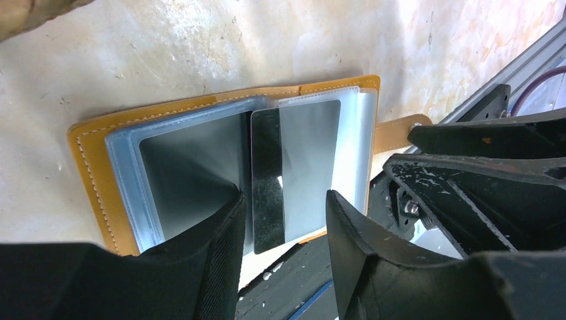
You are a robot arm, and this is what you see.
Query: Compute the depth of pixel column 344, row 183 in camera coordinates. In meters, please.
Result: 0.184 metres.
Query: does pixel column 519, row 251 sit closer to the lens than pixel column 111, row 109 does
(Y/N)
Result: N.
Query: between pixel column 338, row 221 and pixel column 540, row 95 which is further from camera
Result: Pixel column 540, row 95.
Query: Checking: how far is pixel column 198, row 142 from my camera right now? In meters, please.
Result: 0.125 metres.
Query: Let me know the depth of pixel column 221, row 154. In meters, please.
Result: 0.134 metres.
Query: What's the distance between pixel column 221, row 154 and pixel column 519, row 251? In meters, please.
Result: 0.147 metres.
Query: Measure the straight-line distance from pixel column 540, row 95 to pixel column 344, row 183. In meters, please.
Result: 0.414 metres.
